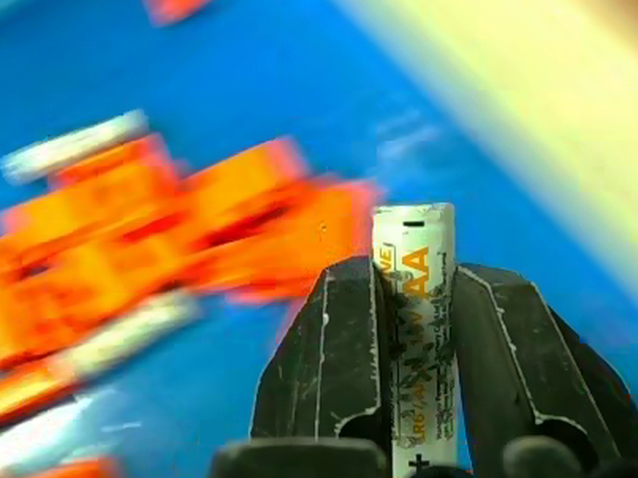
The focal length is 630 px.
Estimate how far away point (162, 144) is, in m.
0.255
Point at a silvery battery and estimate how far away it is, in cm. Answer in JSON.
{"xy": [51, 155], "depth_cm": 24.1}
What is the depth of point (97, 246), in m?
0.228
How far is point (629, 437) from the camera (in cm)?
6.4
